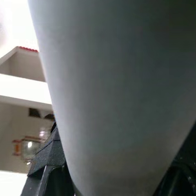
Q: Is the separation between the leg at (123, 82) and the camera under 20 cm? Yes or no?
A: yes
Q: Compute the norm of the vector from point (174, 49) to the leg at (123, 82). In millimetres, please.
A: 27 mm
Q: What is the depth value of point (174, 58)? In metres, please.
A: 0.079 m
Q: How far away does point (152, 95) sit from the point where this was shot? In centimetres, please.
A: 8.6 cm
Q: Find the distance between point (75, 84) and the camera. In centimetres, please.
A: 9.0 cm
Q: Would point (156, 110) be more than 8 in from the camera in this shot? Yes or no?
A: no
